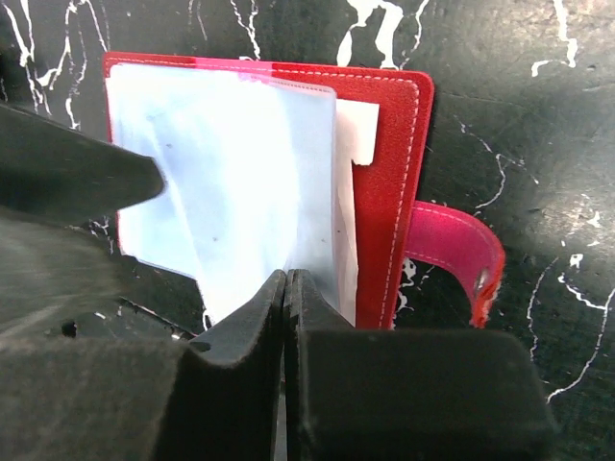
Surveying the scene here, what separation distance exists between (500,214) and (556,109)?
34mm

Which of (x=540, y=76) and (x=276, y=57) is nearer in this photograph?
(x=540, y=76)

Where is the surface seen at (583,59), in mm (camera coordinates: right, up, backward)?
(73, 46, -99)

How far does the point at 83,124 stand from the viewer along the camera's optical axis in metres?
0.210

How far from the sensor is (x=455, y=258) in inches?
4.99

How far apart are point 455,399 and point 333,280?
11.9 cm

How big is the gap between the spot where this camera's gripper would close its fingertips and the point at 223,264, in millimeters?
39

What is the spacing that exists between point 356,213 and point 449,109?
47 millimetres

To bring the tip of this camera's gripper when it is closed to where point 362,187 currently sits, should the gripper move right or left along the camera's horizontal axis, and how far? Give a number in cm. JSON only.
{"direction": "right", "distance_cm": 2.8}

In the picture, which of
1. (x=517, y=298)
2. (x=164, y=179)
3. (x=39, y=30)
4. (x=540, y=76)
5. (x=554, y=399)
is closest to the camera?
(x=554, y=399)

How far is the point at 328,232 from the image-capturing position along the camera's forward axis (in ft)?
0.470

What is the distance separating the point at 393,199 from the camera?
132 millimetres

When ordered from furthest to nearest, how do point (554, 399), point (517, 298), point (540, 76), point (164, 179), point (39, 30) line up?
1. point (39, 30)
2. point (164, 179)
3. point (517, 298)
4. point (540, 76)
5. point (554, 399)

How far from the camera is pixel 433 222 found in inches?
5.03

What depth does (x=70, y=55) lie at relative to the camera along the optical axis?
0.198 metres

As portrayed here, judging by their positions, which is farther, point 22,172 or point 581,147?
point 22,172

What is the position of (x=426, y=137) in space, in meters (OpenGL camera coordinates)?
(0.039, 0.032, -0.124)

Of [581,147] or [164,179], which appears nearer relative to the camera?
[581,147]

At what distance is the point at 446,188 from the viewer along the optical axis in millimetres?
126

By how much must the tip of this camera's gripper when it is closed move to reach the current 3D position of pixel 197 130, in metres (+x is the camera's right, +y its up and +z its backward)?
(-0.037, 0.059, -0.004)

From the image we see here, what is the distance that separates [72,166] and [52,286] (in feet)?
0.300

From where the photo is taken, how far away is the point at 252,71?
0.477ft

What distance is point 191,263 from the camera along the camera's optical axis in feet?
0.593

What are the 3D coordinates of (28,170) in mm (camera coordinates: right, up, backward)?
(-102, 23, -136)

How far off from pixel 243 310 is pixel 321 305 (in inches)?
0.81

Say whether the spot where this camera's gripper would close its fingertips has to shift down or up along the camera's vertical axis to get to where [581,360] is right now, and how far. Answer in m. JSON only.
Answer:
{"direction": "down", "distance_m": 0.024}

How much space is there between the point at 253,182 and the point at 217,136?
2.3 cm
